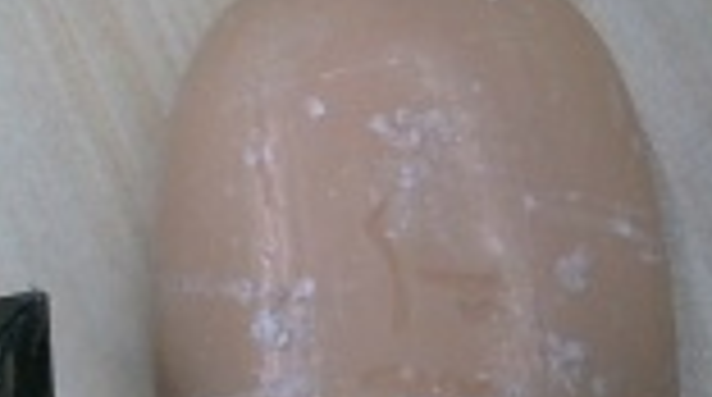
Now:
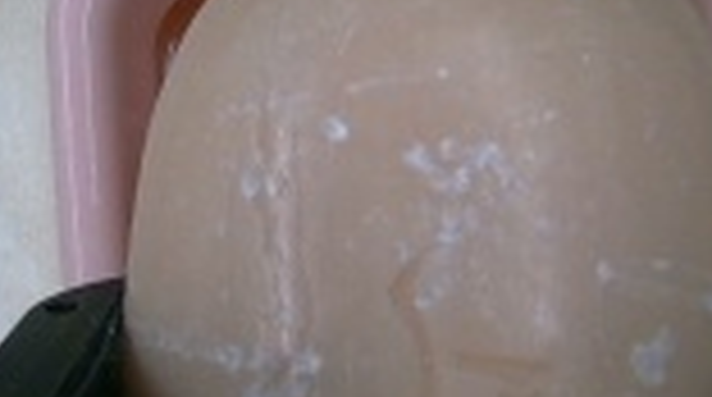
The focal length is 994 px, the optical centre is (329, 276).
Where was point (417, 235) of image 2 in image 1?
moved
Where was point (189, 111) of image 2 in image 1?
moved
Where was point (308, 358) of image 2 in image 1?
moved
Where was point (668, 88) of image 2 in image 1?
moved
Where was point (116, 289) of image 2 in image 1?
on the gripper
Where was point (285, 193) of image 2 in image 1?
moved
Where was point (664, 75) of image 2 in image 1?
moved
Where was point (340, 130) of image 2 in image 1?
moved
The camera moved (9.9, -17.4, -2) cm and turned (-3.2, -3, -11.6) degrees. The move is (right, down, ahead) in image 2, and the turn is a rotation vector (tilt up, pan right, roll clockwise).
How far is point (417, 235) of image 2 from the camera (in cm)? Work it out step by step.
Match in image 1: it moved, so can't triangulate
Depth: about 6.8 cm
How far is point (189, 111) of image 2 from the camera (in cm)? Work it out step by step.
Match in image 1: it moved, so can't triangulate
Depth: about 7.5 cm
